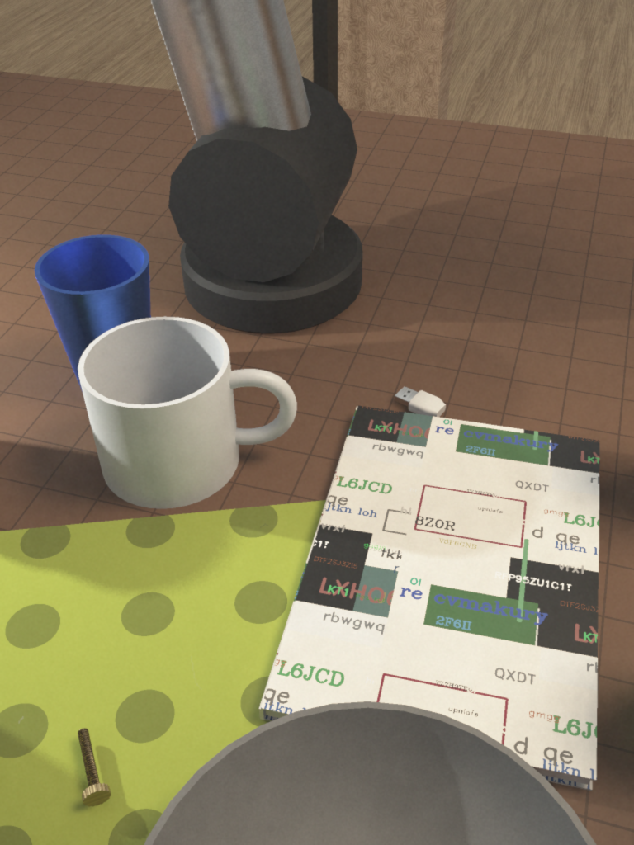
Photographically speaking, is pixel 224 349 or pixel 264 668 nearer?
pixel 264 668

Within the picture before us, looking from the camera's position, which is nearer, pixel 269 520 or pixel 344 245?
pixel 269 520

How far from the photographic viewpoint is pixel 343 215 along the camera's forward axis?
775 millimetres

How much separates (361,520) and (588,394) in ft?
0.640

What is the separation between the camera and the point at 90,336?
1.785 feet

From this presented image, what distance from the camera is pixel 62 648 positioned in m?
0.447

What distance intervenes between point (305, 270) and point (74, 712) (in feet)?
1.146

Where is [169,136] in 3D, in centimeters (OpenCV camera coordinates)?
(-14.9, -28.9, 90.3)

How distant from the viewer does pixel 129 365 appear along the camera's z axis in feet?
1.772

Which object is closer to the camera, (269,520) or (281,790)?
(281,790)

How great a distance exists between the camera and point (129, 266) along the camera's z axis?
0.575 m

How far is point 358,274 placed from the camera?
2.174 feet

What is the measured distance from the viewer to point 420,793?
14.67 inches

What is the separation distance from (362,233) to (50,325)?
0.876 ft

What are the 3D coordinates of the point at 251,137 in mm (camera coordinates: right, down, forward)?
(-41, -180, 562)

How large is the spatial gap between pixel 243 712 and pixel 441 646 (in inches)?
3.91

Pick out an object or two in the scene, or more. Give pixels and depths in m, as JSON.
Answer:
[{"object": "USB stick", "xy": [420, 402], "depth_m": 0.572}, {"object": "book", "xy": [456, 586], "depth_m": 0.460}]

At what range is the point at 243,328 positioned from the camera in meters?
0.641
